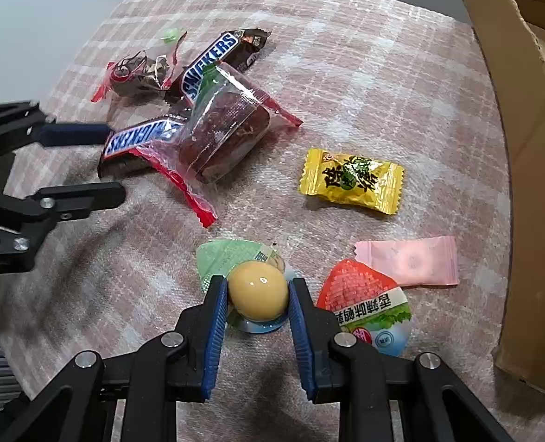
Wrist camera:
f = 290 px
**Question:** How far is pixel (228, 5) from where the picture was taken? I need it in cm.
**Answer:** Approximately 19.2 cm.

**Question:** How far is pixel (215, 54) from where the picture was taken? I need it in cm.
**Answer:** Approximately 15.5 cm.

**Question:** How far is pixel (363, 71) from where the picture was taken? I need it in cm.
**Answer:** Approximately 14.5 cm.

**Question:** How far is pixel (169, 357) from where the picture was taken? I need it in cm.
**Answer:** Approximately 6.9 cm.

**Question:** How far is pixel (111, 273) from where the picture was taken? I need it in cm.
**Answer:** Approximately 15.6 cm.

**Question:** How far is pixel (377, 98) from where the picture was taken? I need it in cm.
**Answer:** Approximately 13.9 cm.

